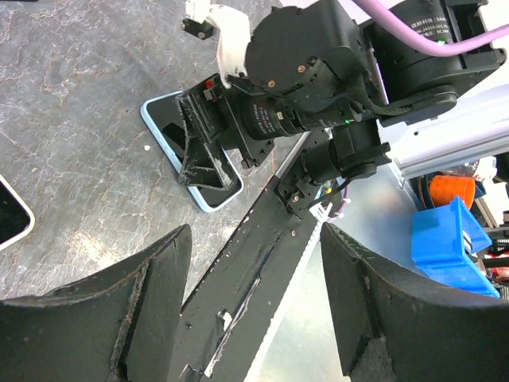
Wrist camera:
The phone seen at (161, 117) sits 0.37m from the camera.
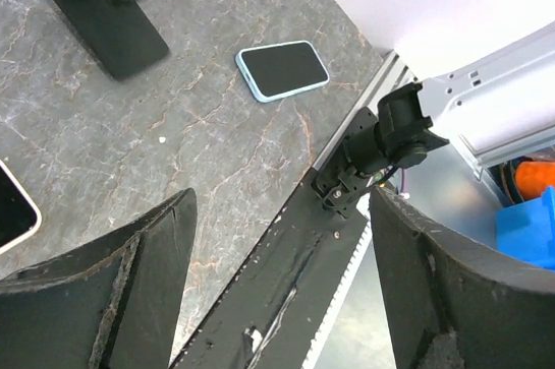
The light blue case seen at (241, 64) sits 0.51m from the camera.
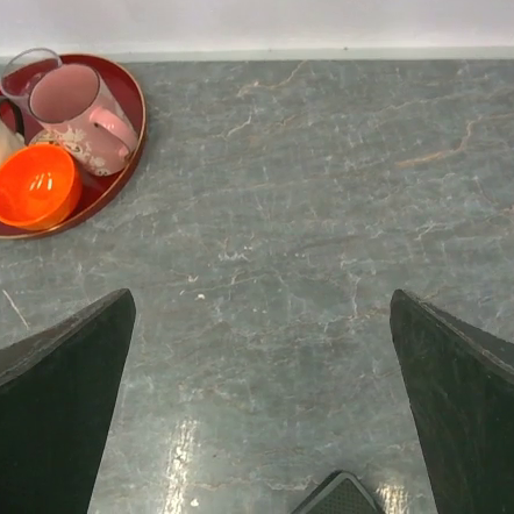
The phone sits 0.40m from the camera.
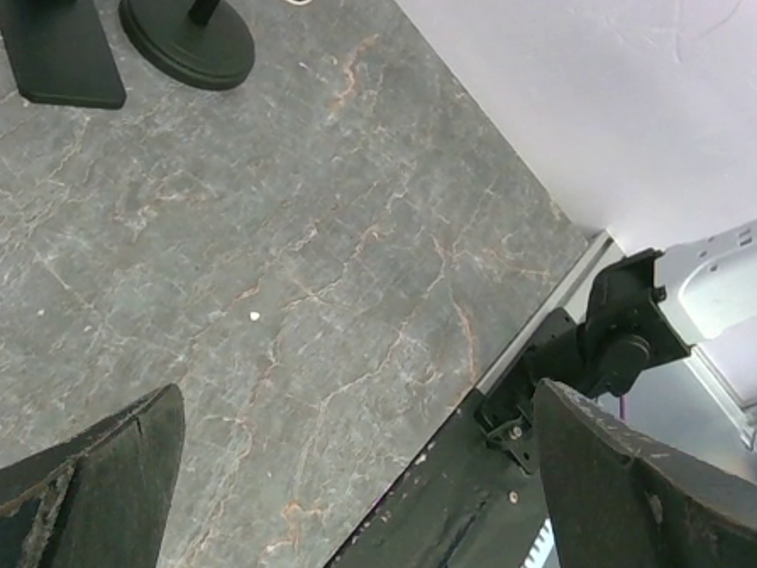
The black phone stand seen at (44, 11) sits 0.46m from the camera.
